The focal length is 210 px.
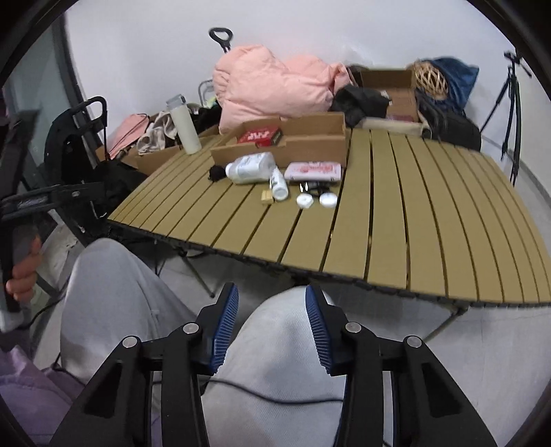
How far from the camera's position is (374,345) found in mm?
62

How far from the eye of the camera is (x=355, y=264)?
0.258 m

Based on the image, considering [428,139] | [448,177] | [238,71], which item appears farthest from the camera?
[238,71]

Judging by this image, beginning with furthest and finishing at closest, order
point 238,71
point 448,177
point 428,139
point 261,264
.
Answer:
point 238,71
point 428,139
point 448,177
point 261,264

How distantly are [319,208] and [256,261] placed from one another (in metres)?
0.138

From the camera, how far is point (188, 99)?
118.9 cm

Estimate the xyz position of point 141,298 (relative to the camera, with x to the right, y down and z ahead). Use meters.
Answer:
(-0.211, 0.107, 0.281)

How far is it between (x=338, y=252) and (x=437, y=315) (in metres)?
0.622

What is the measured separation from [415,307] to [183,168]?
0.917 m

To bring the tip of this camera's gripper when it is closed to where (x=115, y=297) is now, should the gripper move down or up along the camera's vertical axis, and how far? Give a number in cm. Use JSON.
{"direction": "down", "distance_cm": 6.1}

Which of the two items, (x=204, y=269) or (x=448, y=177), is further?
(x=204, y=269)

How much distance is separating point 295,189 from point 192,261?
77.4 centimetres

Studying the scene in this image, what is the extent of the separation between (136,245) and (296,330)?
0.956m

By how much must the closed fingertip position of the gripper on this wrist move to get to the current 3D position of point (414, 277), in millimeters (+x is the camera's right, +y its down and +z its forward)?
(180, 21, 93)

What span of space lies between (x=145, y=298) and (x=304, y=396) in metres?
0.281

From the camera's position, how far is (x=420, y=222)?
279 millimetres

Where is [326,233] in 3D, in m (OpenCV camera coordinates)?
(0.079, 0.002, 0.306)

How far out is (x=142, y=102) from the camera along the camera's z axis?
1.278 m

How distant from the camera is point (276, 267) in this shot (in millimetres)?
289

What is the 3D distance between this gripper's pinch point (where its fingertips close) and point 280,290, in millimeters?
691

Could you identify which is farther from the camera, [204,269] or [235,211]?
[204,269]

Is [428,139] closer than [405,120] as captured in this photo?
Yes

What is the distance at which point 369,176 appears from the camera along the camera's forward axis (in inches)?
15.22

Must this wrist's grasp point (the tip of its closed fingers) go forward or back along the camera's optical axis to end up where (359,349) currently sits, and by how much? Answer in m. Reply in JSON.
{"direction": "back", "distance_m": 0.068}

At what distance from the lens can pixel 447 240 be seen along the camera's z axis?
0.242 m

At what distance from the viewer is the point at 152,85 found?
1.144 meters

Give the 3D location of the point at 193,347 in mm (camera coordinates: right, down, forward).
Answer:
(-30, 43, 67)
